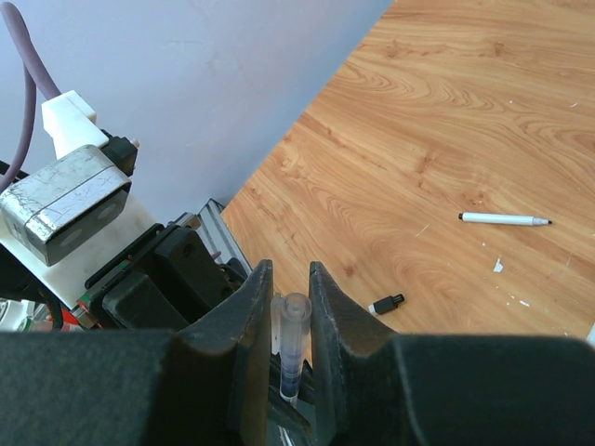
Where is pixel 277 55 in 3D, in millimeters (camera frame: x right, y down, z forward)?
(-34, -321, 698)

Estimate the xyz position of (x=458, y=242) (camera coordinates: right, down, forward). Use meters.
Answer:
(0.177, 0.024, 0.389)

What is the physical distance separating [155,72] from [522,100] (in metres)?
0.56

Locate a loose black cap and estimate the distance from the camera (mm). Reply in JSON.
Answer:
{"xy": [386, 303], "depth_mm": 399}

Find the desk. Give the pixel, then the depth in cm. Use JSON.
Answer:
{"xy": [483, 93], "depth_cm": 45.4}

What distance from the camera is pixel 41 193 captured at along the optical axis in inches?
5.20

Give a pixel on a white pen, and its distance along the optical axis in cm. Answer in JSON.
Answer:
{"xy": [504, 218], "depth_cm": 36.2}

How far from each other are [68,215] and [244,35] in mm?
619

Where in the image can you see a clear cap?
(295, 325)

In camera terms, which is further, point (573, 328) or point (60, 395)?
point (573, 328)

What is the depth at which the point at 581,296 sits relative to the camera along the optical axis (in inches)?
11.76

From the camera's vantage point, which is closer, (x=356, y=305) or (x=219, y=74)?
(x=356, y=305)

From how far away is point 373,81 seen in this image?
613mm

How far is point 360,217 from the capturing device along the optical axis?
495mm

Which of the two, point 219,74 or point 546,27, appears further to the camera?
point 219,74

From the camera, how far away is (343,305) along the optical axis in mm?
96

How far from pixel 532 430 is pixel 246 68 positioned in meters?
0.73

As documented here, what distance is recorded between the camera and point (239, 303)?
0.10m

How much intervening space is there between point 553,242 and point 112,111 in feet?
2.17

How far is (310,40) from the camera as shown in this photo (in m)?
0.71

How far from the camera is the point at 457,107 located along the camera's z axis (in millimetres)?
472
